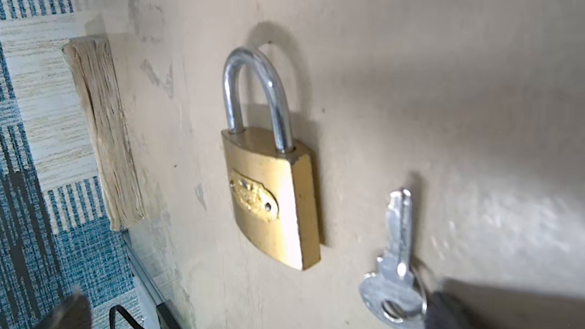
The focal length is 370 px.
Once the image is turned upside down by a half-turn rotation, is the key located at (392,296) on the right or left of the shackle located at (251,58)?
Answer: Left.
From the camera's spot, on which side of the key located at (392,296) should I tell someone to look for the shackle located at (251,58), right or left?
Answer: Left.
